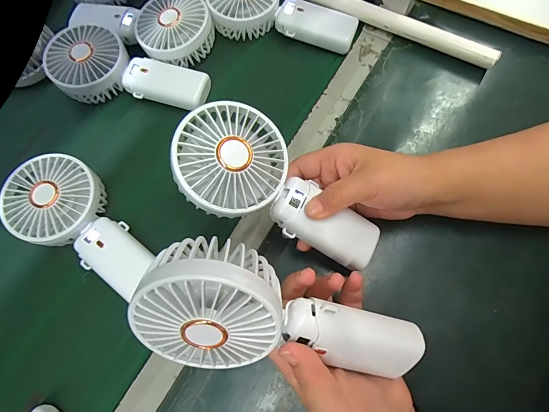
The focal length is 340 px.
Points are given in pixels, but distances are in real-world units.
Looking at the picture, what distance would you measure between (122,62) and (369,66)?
11.07 inches

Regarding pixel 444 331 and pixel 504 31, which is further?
pixel 504 31

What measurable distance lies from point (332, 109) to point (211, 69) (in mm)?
160

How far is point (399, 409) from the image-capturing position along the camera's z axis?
0.228 meters

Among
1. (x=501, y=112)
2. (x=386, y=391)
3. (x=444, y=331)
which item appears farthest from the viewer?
(x=501, y=112)

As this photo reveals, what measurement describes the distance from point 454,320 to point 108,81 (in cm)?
42.7

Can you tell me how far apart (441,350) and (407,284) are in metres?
0.060

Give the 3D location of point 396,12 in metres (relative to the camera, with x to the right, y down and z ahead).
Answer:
(0.140, -0.221, 0.388)

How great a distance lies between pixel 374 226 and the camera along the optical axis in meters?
0.293

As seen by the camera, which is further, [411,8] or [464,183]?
[411,8]

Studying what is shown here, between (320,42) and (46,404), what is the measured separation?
18.01 inches

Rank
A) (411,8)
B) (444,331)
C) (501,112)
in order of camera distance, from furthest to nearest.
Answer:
(411,8) > (501,112) > (444,331)

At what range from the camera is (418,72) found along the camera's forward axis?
0.382 meters

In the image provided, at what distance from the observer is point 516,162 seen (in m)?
0.271

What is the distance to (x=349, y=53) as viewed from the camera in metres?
0.399

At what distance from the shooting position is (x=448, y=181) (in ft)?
0.880

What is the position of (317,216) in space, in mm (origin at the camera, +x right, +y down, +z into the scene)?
(34, 8, 265)

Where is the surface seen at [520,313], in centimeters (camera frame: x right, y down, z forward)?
(21.5, 9.4, 29.7)

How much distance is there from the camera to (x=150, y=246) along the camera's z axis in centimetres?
33.6

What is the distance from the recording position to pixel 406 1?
377mm

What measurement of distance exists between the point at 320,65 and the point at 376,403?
14.23 inches

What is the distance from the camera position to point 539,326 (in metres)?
0.292

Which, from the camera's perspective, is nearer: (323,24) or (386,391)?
(386,391)
